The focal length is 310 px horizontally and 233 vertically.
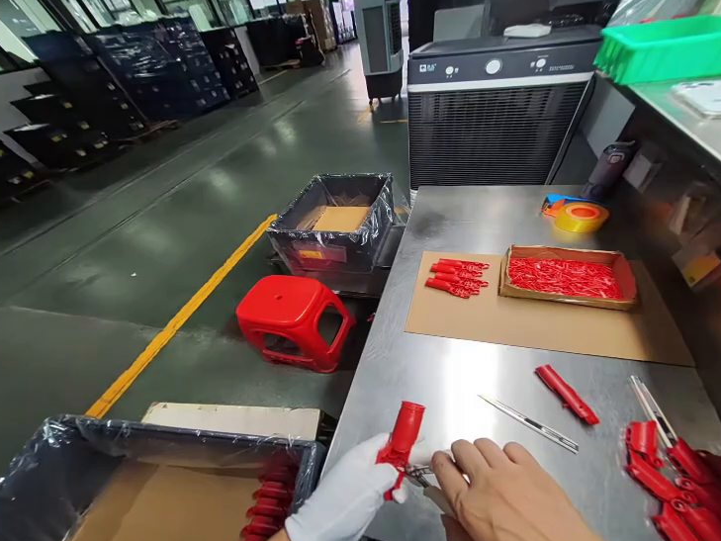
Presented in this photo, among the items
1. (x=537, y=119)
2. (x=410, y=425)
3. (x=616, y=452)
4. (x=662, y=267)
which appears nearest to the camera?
(x=410, y=425)

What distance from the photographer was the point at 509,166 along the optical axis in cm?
134.0

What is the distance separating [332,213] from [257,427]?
120.7 cm

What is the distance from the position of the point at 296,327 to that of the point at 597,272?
0.921 m

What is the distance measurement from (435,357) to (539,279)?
0.340 m

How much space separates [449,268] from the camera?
0.757 metres

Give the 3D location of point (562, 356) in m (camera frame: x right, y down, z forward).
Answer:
(0.375, 0.213, 0.578)

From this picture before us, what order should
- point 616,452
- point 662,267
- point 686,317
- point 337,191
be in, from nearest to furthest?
point 616,452 → point 686,317 → point 662,267 → point 337,191

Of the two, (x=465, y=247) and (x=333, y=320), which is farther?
(x=333, y=320)

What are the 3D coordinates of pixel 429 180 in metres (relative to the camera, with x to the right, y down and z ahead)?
(0.327, -0.572, 1.505)

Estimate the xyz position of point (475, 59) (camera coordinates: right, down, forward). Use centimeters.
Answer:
(36.8, -89.4, 101.9)

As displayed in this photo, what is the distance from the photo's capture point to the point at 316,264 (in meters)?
1.259

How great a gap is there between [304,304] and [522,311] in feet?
2.441

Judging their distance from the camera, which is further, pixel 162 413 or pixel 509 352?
pixel 162 413

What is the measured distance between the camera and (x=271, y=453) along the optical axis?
0.526 m

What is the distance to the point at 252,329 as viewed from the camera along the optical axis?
120.8 cm

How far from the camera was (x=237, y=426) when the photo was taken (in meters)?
0.793

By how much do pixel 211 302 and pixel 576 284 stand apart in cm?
187.8

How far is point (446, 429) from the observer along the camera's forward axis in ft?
1.666

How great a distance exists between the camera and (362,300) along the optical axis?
1546 mm

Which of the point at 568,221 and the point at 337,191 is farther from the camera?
the point at 337,191

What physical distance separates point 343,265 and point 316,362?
577 mm

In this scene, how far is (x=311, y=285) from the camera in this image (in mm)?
1219
